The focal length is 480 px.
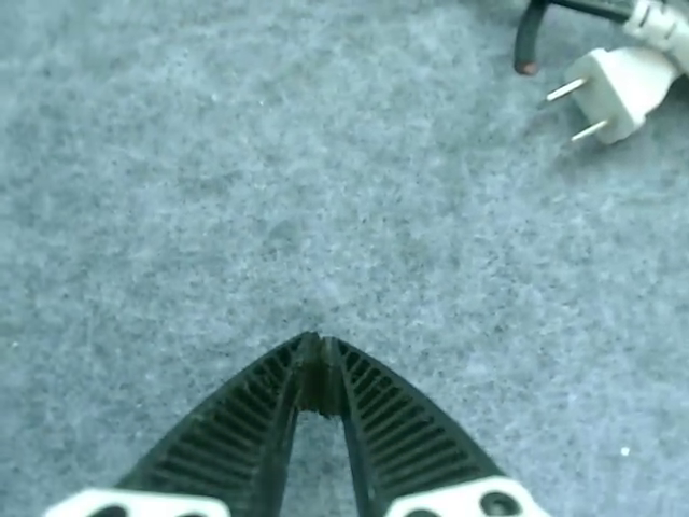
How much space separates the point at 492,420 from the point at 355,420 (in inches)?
2.04

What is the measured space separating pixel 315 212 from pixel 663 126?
0.330 feet

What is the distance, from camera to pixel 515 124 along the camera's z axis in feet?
0.447

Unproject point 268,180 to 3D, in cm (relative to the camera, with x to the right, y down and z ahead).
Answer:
(-2.4, -2.2, 13.4)

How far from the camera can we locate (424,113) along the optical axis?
0.447ft

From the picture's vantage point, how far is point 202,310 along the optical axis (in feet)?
0.426

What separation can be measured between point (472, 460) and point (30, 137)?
0.453ft

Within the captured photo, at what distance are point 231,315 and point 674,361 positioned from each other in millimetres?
119

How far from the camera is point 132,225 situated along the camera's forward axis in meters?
0.132

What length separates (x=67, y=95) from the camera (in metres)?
0.135

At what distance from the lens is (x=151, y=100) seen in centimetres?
13.5

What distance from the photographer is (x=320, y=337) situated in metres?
0.129

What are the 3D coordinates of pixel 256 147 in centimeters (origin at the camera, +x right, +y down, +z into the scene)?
(-2.8, -3.1, 13.4)

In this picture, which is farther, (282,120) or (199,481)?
(282,120)

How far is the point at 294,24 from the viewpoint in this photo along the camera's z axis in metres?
0.138

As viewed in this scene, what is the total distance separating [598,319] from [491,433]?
0.042m

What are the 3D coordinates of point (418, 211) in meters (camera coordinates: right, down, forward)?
(0.017, -0.013, 0.133)

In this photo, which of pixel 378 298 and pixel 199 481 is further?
pixel 378 298

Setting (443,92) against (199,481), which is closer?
(199,481)

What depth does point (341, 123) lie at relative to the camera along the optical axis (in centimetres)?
13.5

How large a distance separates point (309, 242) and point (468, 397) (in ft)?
0.195
